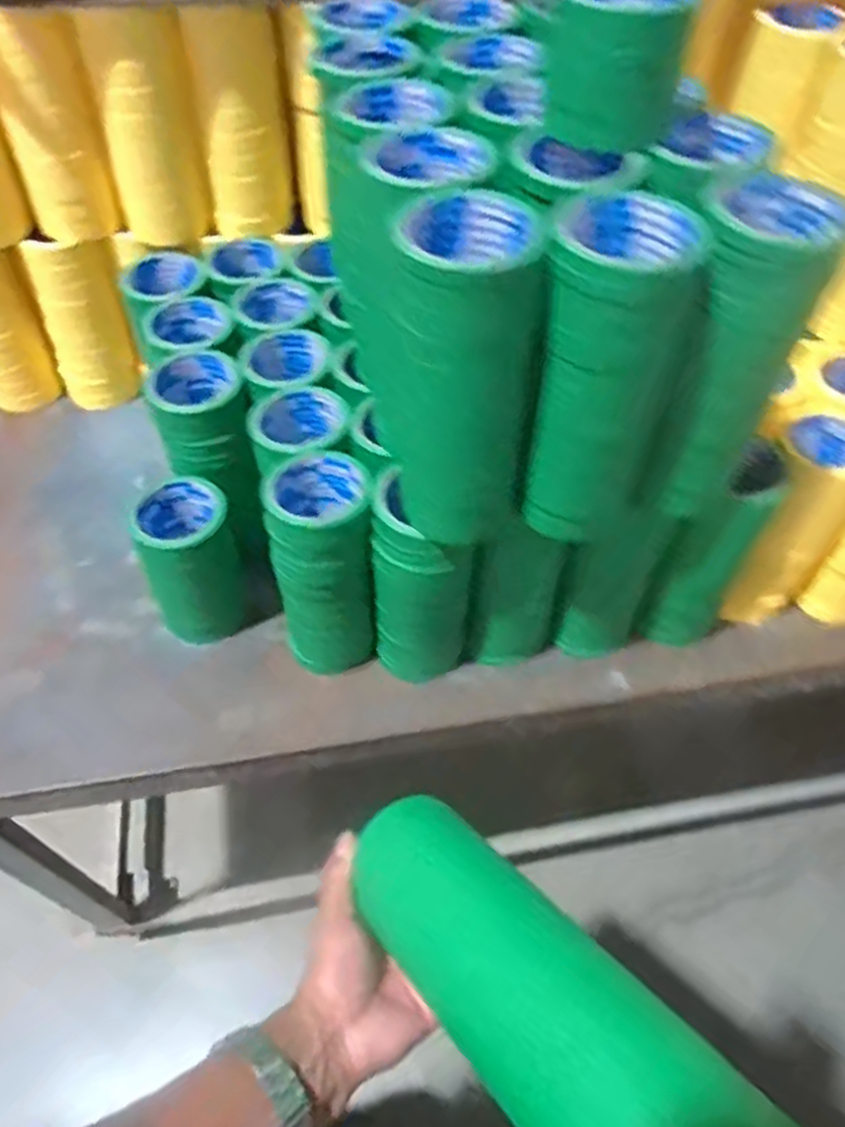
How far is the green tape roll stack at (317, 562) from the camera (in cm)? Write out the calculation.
Endpoints: (311, 451), (331, 675)
True size ≈ 22.2 cm
Size in pixels = √((331 − 311)² + (675 − 451)²) = 225 px
Focal length ≈ 760 px
Depth = focal length × true size / size in pixels = 760 × 22.2 / 225 = 75.0 cm
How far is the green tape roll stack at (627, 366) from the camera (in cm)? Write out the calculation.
Endpoints: (627, 191), (589, 540)
True size ≈ 26.0 cm
Size in pixels = √((627 − 589)² + (540 − 191)²) = 351 px
Depth = focal length × true size / size in pixels = 760 × 26.0 / 351 = 56.3 cm
